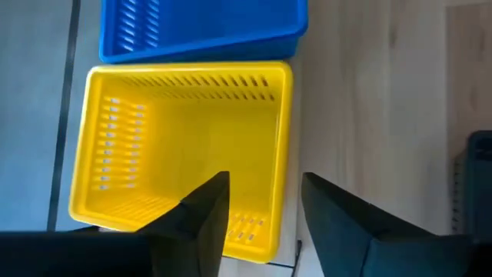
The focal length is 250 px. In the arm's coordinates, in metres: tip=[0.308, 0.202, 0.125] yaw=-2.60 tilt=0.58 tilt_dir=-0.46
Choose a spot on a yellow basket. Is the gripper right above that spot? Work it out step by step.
Yellow basket: pixel (181, 146)
Where the gripper would land: (288, 181)
Gap right in the image ≈ -0.109 m
Gap up in the image ≈ 0.030 m
Image right, in the arm's axes = (cos(yaw), sin(yaw)) = (cos(-2.60), sin(-2.60)) = (-0.857, -0.516)
Image up, in the arm's axes = (-sin(yaw), cos(yaw)) = (0.516, -0.857)
Move = gap right × image right + gap up × image up = -0.109 × (-0.857, -0.516) + 0.030 × (0.516, -0.857) = (0.109, 0.031) m
Goal = tip + move = (0.308, 0.202) + (0.109, 0.031) = (0.417, 0.233) m
Length of the move = √(0.109² + 0.031²) = 0.113 m
Lined up (within 0.02 m)? 0.113 ≥ 0.02, so no
